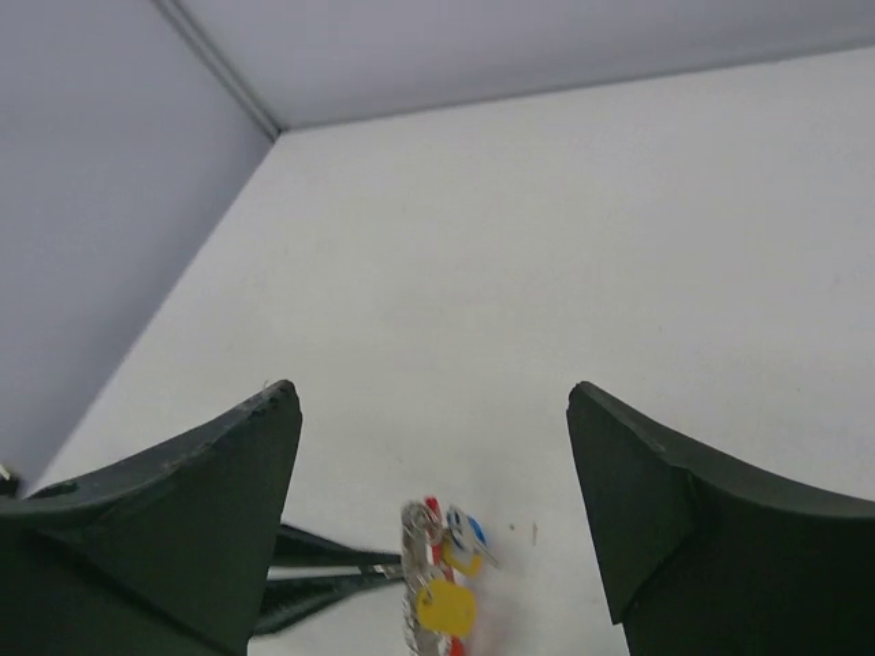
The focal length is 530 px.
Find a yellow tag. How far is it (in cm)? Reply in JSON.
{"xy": [445, 604], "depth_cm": 25.0}
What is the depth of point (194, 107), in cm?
80.9
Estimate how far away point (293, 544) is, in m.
0.232
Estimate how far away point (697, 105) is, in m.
0.503
